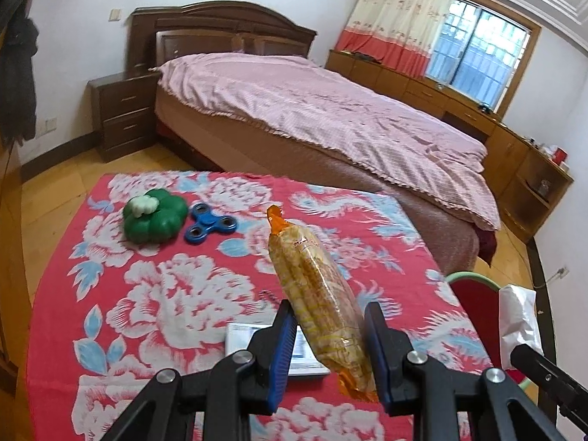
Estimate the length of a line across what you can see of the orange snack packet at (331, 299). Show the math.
Actual span ≈ 2.7 cm
Edges: (296, 317), (351, 290)
Span in pixels = √((351 - 296)² + (317 - 290)²) = 61 px
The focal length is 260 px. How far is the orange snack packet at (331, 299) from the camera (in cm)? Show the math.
Depth = focal length · actual span / span in pixels = 260 · 2.7 / 61 = 11.5 cm
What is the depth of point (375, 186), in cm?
83.2
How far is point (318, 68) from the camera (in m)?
2.228
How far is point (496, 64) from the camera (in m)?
2.340
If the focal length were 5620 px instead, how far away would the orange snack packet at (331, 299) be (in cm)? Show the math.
Depth = focal length · actual span / span in pixels = 5620 · 2.7 / 61 = 248.8 cm
